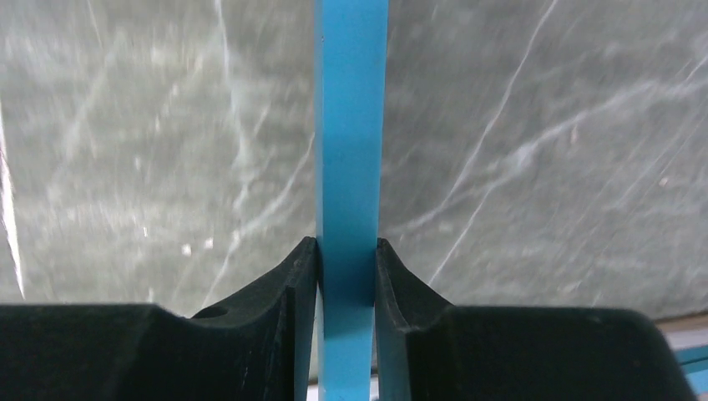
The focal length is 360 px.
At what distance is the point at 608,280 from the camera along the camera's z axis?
0.238 m

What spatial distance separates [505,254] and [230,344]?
194 millimetres

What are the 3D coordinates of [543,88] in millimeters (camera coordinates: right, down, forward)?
(91, -55, 179)

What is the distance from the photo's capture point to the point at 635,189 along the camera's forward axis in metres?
0.215

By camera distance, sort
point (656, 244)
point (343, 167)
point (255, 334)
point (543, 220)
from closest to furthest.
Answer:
point (255, 334), point (343, 167), point (543, 220), point (656, 244)

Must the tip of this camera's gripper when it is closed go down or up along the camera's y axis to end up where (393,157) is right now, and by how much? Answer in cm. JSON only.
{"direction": "up", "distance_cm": 3.9}

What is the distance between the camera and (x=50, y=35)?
0.433ft

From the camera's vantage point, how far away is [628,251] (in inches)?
9.15

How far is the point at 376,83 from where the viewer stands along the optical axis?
106mm

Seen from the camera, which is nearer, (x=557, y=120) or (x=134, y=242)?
(x=134, y=242)

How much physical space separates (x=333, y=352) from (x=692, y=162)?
0.785ft

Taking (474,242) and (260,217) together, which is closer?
(260,217)

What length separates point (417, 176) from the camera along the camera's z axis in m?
0.182

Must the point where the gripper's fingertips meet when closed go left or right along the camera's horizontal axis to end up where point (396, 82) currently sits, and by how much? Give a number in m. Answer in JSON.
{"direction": "right", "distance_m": 0.022}

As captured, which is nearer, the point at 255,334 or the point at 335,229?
the point at 255,334

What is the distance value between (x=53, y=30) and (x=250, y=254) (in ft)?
0.382

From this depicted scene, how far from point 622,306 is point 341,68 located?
0.865ft

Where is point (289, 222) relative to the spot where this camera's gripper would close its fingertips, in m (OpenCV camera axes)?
(-0.029, -0.007, 0.028)

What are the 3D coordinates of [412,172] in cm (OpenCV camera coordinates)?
(2.6, -1.3, 18.1)

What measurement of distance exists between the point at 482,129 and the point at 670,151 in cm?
12.5

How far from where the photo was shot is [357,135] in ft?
0.363

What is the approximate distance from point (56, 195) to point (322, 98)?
129 mm

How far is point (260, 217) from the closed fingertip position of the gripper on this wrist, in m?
0.050

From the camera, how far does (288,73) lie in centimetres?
15.3

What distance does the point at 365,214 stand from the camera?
0.119 meters

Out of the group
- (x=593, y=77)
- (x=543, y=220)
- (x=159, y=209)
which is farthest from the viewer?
(x=543, y=220)

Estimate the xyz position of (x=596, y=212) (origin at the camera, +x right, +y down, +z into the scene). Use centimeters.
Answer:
(14.1, 0.8, 21.5)
